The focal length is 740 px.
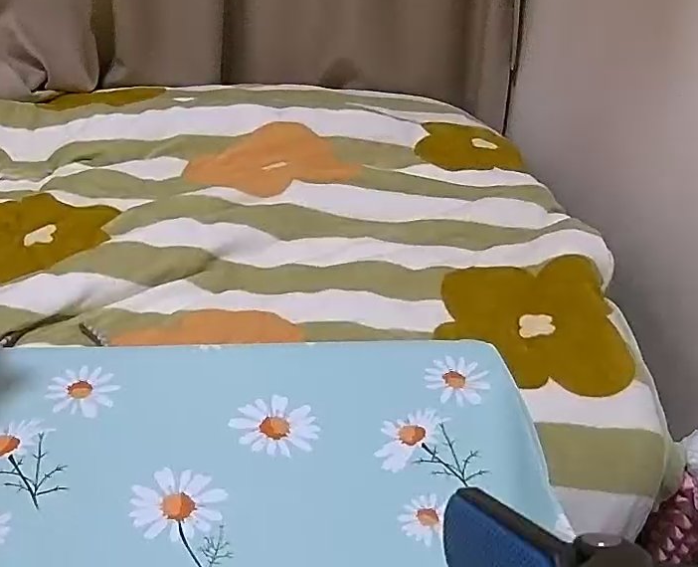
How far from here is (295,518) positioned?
45.0cm

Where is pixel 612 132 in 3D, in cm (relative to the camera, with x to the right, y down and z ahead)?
(48.7, -27.2, 127.5)

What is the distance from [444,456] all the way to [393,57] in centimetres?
126.8

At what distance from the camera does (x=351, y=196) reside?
45.38 inches

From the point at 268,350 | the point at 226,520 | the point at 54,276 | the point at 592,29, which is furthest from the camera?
the point at 592,29

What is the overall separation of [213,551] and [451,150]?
1.023 metres

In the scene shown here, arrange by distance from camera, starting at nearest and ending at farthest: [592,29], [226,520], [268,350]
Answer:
[226,520] < [268,350] < [592,29]

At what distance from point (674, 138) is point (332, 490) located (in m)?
0.907

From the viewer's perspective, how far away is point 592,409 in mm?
829

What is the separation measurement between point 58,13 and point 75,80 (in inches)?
5.83

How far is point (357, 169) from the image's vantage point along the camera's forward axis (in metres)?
1.221

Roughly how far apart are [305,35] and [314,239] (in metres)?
0.697

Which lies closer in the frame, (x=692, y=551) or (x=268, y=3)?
(x=692, y=551)

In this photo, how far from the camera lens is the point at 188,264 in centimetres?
95.8

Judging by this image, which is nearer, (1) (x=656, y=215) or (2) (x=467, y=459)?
(2) (x=467, y=459)

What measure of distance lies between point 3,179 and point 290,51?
0.728 meters

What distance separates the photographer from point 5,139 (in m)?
1.201

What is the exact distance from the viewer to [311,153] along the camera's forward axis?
1.234 metres

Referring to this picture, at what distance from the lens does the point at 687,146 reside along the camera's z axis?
1069mm

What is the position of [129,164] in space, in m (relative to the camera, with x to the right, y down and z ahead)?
(-0.352, -0.197, 1.163)

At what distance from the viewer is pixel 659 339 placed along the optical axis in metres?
1.159

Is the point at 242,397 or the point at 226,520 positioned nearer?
the point at 226,520

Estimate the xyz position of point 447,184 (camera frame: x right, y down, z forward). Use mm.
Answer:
(166, -163, 1218)
